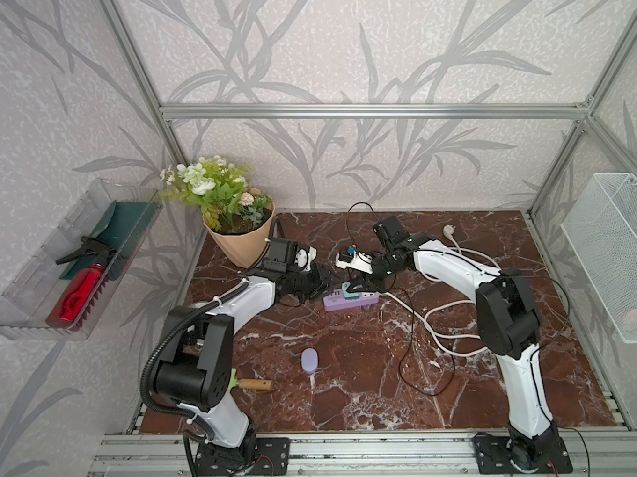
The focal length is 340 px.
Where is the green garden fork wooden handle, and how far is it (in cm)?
(253, 384), 83.2 cm
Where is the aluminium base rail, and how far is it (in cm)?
(612, 456), 76.3 cm
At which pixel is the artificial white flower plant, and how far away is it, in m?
(218, 186), 0.887 m
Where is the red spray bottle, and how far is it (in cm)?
(80, 288), 61.3 cm
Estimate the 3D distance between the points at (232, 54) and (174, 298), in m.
0.722
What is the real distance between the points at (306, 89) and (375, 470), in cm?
94.1
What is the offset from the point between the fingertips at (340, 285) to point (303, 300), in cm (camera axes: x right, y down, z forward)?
-8.6, 3.0, -5.7
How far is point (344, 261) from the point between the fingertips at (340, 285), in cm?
10.9
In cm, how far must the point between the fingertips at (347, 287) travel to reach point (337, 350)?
16.6
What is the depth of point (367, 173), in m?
1.161
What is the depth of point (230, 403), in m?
0.585
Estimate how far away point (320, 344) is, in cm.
92.0
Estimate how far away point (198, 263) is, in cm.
109.3
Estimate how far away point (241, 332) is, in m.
0.935
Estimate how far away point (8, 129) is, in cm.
56.4
